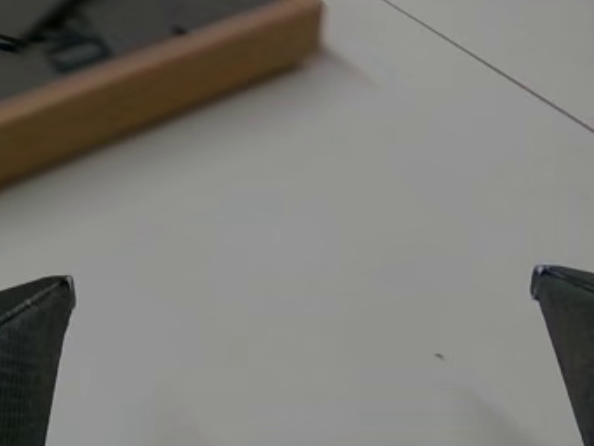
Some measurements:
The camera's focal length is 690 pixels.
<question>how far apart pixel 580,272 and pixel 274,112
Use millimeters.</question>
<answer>140 mm</answer>
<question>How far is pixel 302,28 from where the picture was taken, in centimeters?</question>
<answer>24 cm</answer>
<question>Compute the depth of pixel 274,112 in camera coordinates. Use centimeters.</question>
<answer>22 cm</answer>
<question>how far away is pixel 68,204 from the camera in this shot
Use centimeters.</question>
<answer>20 cm</answer>
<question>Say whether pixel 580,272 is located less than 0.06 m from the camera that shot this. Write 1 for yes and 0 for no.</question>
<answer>0</answer>
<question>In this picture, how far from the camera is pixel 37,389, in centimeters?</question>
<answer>8 cm</answer>
